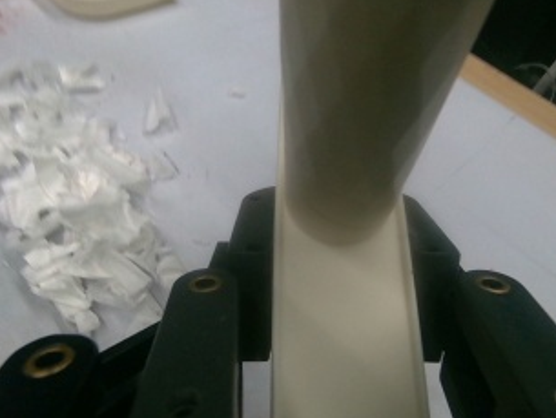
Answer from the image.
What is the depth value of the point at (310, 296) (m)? About 0.076 meters.
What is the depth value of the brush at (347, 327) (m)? About 0.072 meters.
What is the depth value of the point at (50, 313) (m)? About 0.193 meters.
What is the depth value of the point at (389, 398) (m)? About 0.065 meters.
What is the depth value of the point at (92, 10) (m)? About 0.335 meters.
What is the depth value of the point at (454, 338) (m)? About 0.072 meters.
